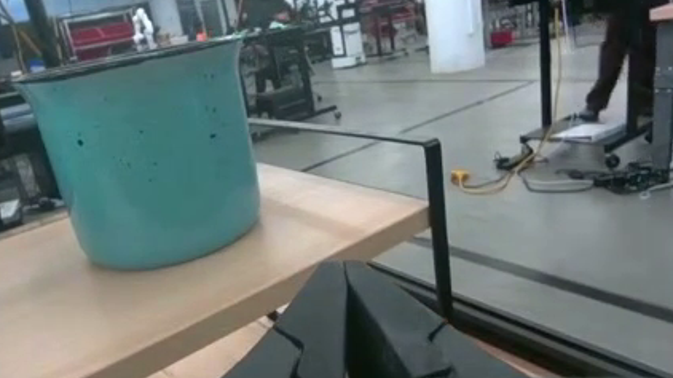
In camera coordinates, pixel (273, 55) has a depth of 4.7 m.
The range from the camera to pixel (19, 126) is 1.0 m.
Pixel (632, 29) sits 2.9 m from the camera.
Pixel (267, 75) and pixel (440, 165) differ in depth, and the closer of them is pixel (440, 165).
